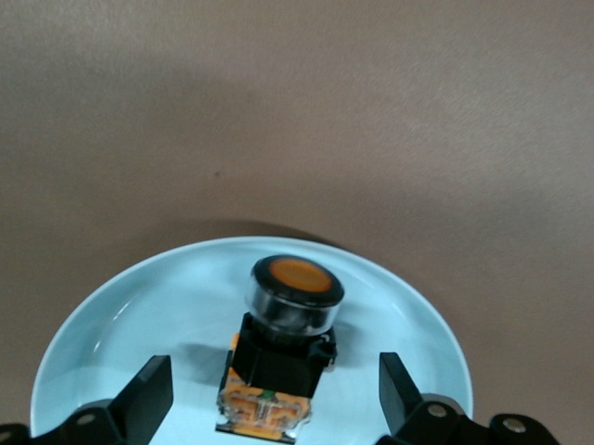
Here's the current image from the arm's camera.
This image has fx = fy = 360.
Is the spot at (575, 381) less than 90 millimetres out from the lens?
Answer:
Nope
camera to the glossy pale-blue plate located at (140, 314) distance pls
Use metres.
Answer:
Maybe 0.153 metres.
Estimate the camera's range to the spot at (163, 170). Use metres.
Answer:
The camera is 0.139 metres from the spot at (163, 170).
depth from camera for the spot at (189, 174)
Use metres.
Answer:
The camera is 0.140 metres from the spot at (189, 174).
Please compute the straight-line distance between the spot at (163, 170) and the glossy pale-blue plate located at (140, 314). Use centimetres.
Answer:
Best guess: 6.3 centimetres.
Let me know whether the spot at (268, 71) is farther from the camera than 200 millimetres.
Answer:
Nope
